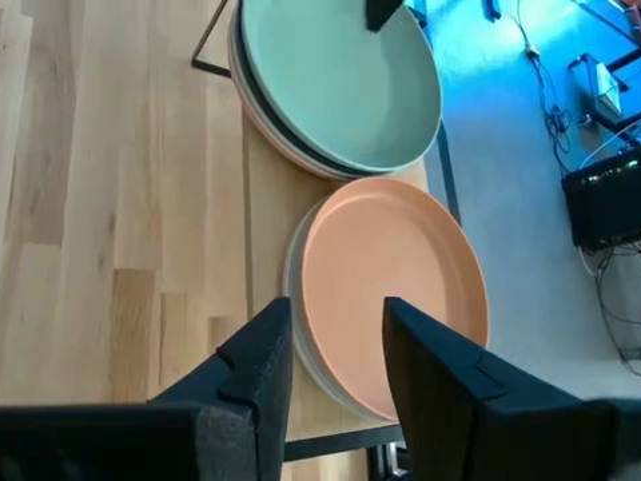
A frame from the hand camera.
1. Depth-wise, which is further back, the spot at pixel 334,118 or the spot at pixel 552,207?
the spot at pixel 552,207
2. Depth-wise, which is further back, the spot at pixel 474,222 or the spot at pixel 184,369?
the spot at pixel 474,222
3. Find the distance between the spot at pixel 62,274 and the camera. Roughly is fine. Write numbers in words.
thirty-seven centimetres
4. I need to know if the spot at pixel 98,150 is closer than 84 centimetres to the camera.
yes
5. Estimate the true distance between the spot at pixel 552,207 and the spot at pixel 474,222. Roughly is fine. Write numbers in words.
seventy-two centimetres
